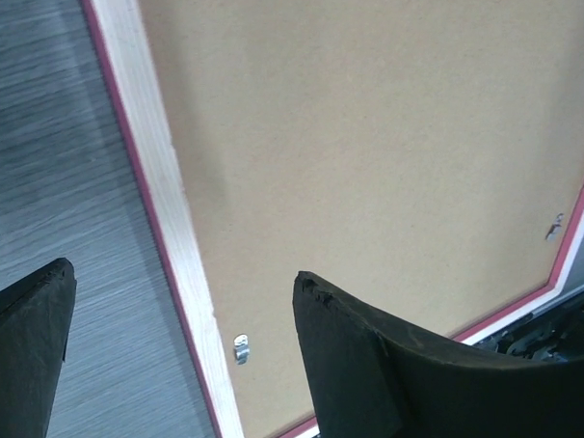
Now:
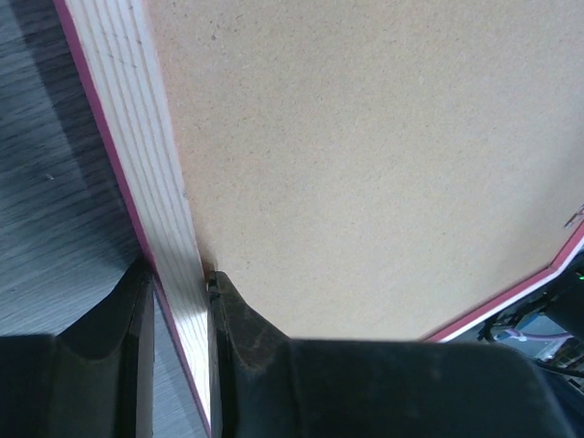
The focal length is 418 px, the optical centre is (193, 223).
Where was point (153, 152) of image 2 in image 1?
[159, 143]
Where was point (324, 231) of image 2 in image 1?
[296, 223]
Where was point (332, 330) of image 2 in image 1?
hidden
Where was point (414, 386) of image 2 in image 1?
on the gripper
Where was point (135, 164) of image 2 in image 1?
[147, 150]
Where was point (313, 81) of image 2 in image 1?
[269, 100]
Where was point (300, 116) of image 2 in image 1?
[263, 125]
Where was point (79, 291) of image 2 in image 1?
[106, 257]
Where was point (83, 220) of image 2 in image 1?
[111, 195]
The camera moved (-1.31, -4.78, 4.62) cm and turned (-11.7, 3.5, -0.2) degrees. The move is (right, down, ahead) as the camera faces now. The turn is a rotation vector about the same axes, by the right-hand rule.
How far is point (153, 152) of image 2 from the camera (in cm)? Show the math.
Match in image 1: (159, 143)
Lens distortion: small
Without the rotation = (159, 143) rotated by (11.7, -3.5, 0.2) degrees = (130, 48)
Disparity in y = 48 − 152 = -104 px
Pixels from centre = 48 − 223 = -175 px
Depth = (focal length × move down − pixels from centre × move ahead) / disparity = (418 × (-4.78) − (-175) × 4.62) / (-104) = (-1998.04 − (-808.5)) / (-104) = -1189.54 / (-104) = 11.4 cm
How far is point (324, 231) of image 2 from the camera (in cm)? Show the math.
Match in image 1: (296, 223)
Lens distortion: small
Without the rotation = (296, 223) rotated by (11.7, -3.5, 0.2) degrees = (271, 137)
Disparity in y = 137 − 231 = -94 px
Pixels from centre = 137 − 223 = -86 px
Depth = (focal length × move down − pixels from centre × move ahead) / disparity = (418 × (-4.78) − (-86) × 4.62) / (-94) = (-1998.04 − (-397.32)) / (-94) = -1600.72 / (-94) = 17.0 cm
